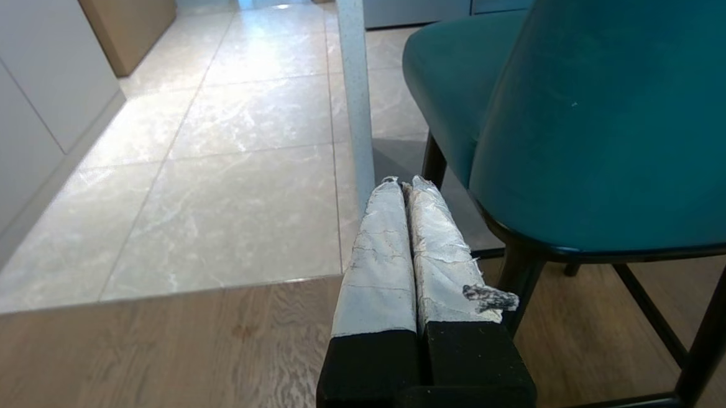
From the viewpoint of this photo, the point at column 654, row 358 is 0.828 m away.
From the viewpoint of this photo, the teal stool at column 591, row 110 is 0.237 m away.
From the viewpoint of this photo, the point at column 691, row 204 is 0.271 m away.
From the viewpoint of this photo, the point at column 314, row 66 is 2.045 m away.
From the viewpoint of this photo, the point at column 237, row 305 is 0.987 m away.
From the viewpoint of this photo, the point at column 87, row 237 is 1.210 m away.
